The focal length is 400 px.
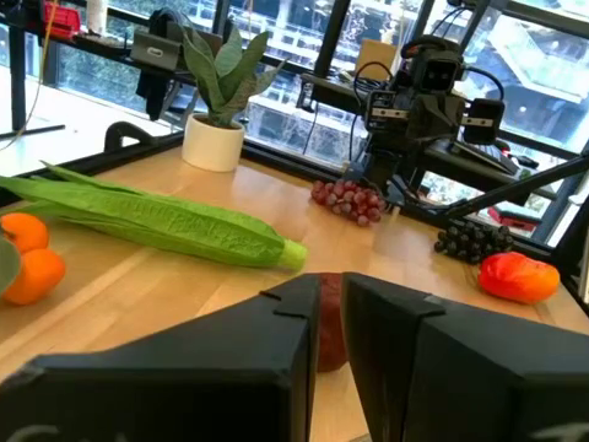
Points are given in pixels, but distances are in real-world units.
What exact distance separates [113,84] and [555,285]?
3.15 meters

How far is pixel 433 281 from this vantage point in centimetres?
52.1

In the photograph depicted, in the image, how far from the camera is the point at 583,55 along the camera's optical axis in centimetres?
323.5

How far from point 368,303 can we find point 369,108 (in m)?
0.51

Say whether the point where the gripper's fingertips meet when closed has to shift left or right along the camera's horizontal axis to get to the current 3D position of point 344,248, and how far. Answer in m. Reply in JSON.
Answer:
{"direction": "right", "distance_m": 0.056}

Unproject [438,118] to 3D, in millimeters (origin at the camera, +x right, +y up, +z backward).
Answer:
(185, 131, -510)

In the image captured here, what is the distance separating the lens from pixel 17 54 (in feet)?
7.11

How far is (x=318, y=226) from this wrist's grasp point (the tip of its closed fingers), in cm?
46.9

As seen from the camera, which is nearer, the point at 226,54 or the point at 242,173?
the point at 226,54

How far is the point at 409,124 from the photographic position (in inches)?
21.70

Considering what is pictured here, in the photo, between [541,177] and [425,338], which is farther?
[541,177]

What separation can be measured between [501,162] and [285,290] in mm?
1250

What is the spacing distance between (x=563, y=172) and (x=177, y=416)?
0.80 metres

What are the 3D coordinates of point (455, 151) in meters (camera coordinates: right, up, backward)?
(0.464, 0.199, -1.142)

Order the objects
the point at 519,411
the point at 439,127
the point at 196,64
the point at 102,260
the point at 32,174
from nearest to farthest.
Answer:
the point at 519,411
the point at 102,260
the point at 32,174
the point at 439,127
the point at 196,64

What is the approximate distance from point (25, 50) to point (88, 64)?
730 millimetres

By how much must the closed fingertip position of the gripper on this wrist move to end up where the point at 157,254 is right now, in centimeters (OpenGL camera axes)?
(-14.9, -1.4, -29.3)

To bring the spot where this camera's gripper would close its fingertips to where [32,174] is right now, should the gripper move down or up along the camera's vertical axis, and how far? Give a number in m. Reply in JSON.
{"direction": "up", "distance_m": 0.072}

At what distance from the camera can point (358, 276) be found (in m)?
0.10

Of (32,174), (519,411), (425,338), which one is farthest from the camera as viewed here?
(32,174)

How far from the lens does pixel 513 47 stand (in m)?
3.27

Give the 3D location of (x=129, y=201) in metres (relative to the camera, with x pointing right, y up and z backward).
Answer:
(-0.167, 0.019, -0.400)

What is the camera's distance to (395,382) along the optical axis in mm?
65

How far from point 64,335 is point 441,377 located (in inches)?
11.78

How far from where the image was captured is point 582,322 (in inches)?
21.43

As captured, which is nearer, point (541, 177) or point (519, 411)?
point (519, 411)

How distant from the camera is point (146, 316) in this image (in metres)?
0.32
